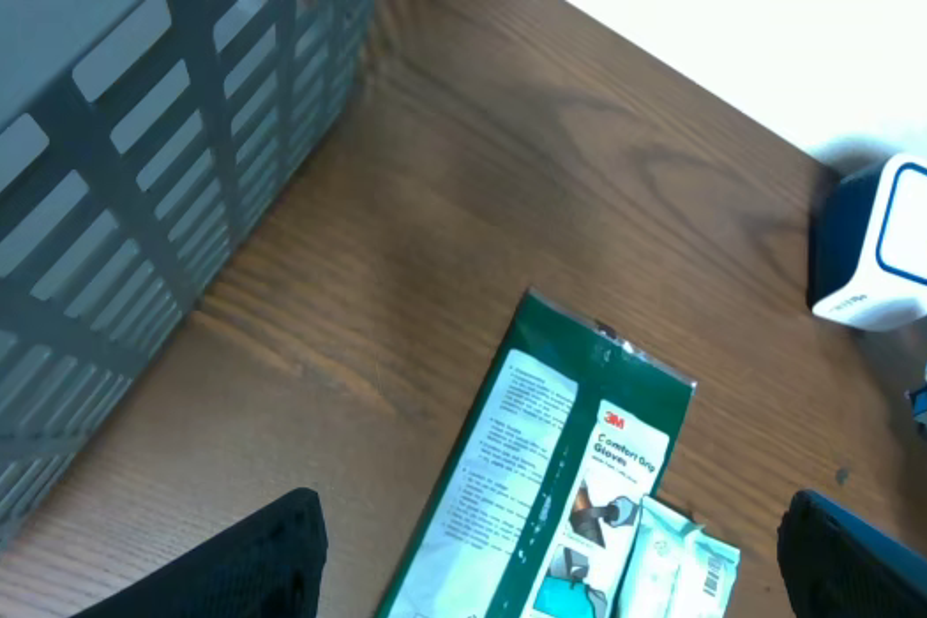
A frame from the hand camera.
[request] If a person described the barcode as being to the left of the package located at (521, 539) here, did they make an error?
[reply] Yes.
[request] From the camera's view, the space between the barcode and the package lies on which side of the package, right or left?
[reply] Right.
